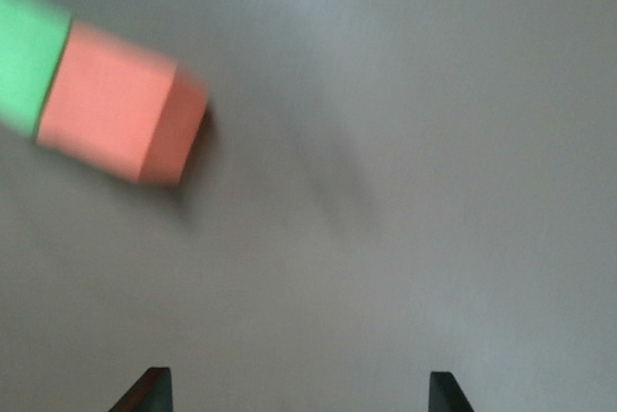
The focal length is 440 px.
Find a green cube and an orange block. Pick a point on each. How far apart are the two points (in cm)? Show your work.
Green cube: pixel (15, 31), depth ≈ 23.3 cm
Orange block: pixel (123, 110), depth ≈ 23.2 cm
Gap in the image plane ≈ 7.2 cm
Depth gap = 23.3 − 23.2 = 0.1 cm
Straight-line distance = √(gap in the image plane² + depth gap²) = √(7.2² + 0.1²) = 7.2 cm
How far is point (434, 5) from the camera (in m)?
0.273
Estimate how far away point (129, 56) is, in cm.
23.0
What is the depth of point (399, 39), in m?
0.276
